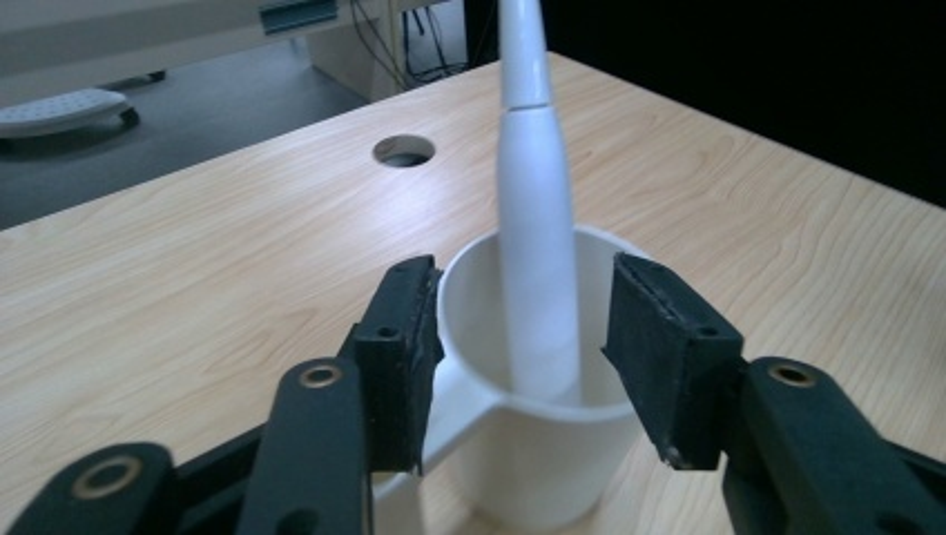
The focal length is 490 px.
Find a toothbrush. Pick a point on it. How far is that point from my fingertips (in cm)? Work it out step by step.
Where the fingertips would meet: at (514, 299), depth ≈ 11.4 cm
Toothbrush: at (536, 230), depth ≈ 14.6 cm
Ahead = object depth − fingertip depth = 14.6 − 11.4 = 3.2 cm
Right of the fingertips ≈ 0.9 cm
Down from the fingertips ≈ -1.9 cm
Distance = √(ahead² + right² + down²) = √(3.2² + 0.9² + (-1.9)²) = 3.8 cm
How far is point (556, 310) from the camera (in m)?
0.150
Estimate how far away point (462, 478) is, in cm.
18.5
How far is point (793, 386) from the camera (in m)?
0.064
